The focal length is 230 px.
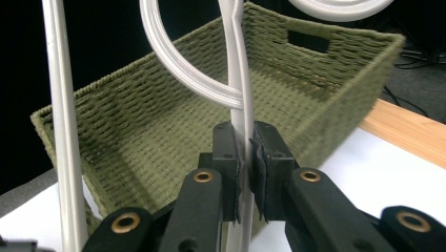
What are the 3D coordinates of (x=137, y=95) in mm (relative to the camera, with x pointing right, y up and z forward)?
(-133, 48, 359)

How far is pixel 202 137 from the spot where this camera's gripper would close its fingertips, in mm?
259

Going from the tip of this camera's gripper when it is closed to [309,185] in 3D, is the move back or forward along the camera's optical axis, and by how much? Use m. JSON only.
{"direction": "back", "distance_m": 0.044}

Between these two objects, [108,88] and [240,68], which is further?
[108,88]

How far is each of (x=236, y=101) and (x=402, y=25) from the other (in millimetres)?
1897

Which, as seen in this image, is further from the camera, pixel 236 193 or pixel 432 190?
pixel 432 190

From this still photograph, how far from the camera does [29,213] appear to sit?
0.333 m

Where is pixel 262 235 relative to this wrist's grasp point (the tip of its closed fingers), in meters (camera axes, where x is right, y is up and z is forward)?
(0.037, -0.116, 0.147)

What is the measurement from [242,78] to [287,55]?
35.1cm

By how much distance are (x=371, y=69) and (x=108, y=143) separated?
0.376 metres

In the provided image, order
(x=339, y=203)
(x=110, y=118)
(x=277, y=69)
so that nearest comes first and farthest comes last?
(x=339, y=203)
(x=110, y=118)
(x=277, y=69)

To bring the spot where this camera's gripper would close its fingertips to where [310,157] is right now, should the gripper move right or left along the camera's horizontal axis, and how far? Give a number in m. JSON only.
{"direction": "right", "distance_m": 0.088}

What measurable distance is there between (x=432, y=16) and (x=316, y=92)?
1.419 m

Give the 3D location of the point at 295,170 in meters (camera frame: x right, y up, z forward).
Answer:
(0.024, -0.015, 0.075)

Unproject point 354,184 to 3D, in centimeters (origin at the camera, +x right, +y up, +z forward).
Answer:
(16.4, -7.2, 28.2)

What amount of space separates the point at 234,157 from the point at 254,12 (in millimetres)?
410

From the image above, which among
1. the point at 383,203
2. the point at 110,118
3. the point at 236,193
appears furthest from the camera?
the point at 110,118

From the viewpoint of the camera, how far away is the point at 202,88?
9.5 centimetres

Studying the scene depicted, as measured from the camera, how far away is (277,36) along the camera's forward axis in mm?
412

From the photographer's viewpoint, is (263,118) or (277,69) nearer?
(263,118)

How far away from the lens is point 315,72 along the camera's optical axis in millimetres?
385

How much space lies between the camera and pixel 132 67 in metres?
0.330

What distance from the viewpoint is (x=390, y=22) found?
1540 millimetres

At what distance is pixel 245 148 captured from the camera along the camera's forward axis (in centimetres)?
10.1

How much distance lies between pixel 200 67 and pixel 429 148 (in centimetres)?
37.2

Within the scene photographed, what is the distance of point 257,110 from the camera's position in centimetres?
39.0

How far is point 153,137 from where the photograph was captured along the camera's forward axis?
0.382 m
